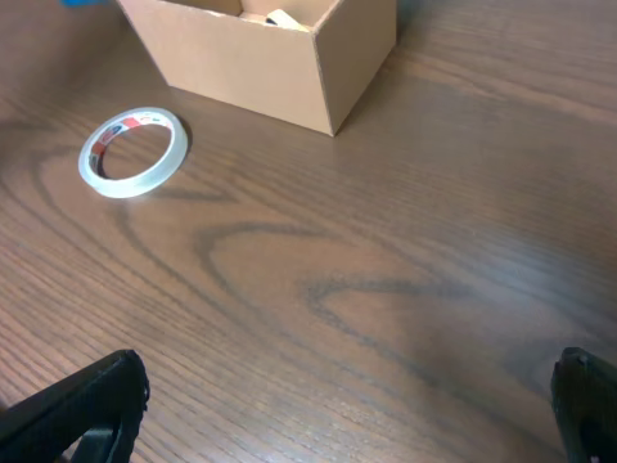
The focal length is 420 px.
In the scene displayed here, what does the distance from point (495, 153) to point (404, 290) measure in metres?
0.138

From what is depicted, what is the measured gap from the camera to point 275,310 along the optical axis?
0.288 m

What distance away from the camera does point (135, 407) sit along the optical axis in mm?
96

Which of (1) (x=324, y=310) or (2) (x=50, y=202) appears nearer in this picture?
(1) (x=324, y=310)

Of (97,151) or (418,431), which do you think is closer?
(418,431)

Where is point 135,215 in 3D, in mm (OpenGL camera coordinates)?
(-140, 13, -353)

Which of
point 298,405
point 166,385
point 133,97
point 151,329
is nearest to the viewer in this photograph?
point 298,405

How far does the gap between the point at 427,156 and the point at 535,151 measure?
0.277 feet

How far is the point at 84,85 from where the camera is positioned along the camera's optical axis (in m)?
0.454

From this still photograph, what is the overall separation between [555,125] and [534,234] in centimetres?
10.8

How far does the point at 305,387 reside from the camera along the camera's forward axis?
0.849 feet

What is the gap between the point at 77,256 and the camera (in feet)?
1.125

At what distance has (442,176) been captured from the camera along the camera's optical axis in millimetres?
317

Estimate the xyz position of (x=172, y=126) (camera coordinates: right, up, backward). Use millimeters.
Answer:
(-120, 93, -382)

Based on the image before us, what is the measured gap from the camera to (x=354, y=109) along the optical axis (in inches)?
14.56

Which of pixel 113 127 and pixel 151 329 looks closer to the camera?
pixel 151 329

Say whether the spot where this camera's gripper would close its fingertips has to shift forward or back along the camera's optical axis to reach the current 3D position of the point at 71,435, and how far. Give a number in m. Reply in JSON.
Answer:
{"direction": "back", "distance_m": 0.019}

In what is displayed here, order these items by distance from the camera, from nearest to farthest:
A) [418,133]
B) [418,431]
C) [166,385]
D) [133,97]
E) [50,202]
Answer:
[418,431] → [166,385] → [418,133] → [50,202] → [133,97]

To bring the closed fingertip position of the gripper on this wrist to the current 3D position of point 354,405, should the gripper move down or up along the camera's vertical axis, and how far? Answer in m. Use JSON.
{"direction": "down", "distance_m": 0.070}

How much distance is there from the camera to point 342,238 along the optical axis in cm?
30.7

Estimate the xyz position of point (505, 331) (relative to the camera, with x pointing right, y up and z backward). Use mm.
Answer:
(124, -63, -251)

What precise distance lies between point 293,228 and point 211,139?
126 millimetres

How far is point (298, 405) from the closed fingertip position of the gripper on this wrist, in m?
0.175

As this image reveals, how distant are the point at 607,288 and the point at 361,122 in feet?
0.737

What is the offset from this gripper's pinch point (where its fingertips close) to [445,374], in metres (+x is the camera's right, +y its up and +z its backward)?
(0.075, -0.052, -0.152)

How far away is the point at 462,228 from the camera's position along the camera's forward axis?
0.292 m

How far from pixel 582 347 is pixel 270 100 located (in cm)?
29.6
